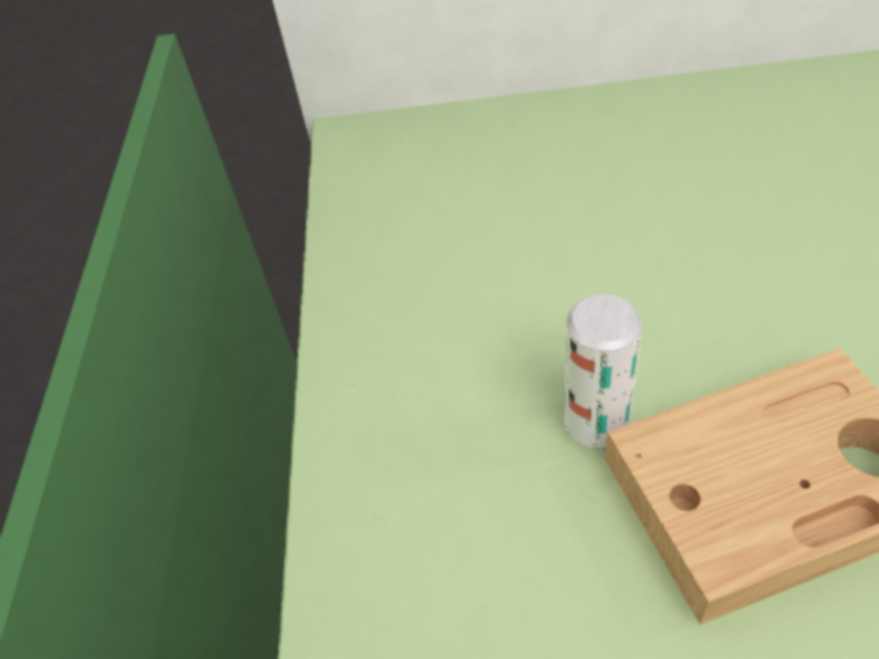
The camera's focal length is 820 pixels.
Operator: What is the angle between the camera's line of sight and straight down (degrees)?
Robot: 41°
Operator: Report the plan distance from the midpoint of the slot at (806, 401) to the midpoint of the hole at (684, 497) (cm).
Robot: 13.1 centimetres
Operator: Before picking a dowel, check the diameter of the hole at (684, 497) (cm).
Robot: 2.2 centimetres
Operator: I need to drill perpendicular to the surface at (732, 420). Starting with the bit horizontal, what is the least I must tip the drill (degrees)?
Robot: 90°
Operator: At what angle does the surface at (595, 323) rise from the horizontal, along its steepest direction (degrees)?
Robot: 0°
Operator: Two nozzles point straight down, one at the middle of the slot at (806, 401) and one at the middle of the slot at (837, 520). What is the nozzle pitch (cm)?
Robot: 10.0 centimetres
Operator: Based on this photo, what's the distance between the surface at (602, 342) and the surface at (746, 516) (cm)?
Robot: 15.9 centimetres
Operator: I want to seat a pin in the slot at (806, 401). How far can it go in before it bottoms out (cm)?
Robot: 0.4 centimetres
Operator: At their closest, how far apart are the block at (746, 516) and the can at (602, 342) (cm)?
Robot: 0.7 centimetres
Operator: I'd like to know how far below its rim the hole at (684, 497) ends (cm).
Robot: 2.1 centimetres
